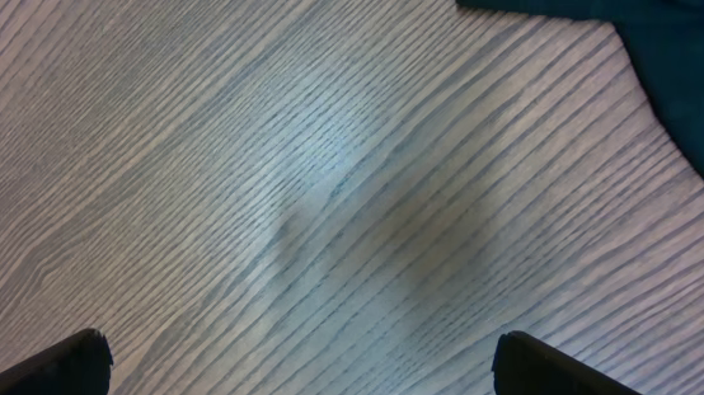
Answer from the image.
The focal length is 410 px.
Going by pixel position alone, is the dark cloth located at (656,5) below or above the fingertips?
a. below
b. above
b. above
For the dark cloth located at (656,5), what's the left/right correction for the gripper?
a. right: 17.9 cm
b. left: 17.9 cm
a. right: 17.9 cm
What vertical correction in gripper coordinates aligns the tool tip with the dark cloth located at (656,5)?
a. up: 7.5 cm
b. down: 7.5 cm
a. up: 7.5 cm
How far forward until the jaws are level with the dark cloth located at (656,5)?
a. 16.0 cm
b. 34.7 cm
a. 16.0 cm
